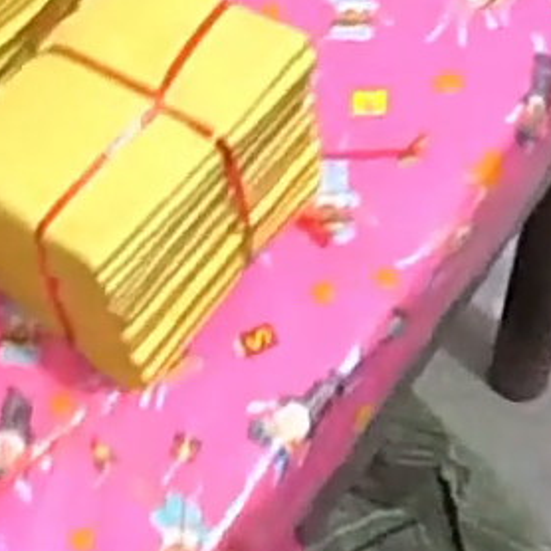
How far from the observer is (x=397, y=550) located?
1290 millimetres

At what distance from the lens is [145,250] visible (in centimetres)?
55.1

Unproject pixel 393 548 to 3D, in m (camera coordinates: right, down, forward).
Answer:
(0.123, 0.289, 1.291)

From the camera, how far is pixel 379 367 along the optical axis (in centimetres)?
65.0

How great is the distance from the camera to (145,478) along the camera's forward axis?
23.88 inches

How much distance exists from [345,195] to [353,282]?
2.25 inches

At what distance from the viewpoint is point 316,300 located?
654mm

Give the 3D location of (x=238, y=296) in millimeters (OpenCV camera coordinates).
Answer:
(-21, 11, 658)

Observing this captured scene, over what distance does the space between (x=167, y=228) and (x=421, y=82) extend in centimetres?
23.6

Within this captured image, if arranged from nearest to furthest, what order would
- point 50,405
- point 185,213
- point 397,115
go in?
point 185,213 < point 50,405 < point 397,115

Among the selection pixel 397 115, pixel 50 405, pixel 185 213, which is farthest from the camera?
pixel 397 115

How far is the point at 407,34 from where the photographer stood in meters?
0.740

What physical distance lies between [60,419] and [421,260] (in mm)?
218

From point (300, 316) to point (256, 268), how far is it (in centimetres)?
3.9

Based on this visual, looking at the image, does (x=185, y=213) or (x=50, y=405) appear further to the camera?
(x=50, y=405)

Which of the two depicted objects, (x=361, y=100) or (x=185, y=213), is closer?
(x=185, y=213)

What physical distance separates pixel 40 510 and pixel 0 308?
12.3 cm

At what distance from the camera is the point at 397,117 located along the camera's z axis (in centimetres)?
70.9

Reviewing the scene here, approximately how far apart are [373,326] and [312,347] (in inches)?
1.38

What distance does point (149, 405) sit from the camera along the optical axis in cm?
62.8

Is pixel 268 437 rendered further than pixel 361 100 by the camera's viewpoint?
No

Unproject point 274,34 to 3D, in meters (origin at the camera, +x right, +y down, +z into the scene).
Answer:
(0.000, -0.121, 0.585)

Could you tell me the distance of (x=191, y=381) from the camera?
630mm
